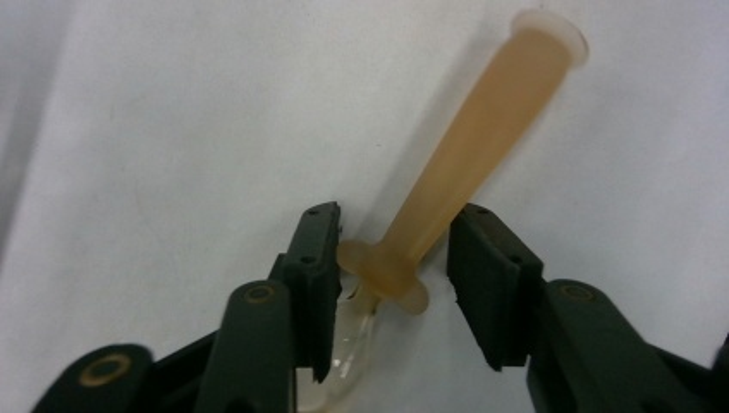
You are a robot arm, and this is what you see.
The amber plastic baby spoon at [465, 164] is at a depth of 0.090 metres.
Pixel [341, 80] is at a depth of 0.105 metres.
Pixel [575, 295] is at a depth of 0.066 metres.
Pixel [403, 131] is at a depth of 0.106 metres.
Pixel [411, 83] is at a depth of 0.105 metres.
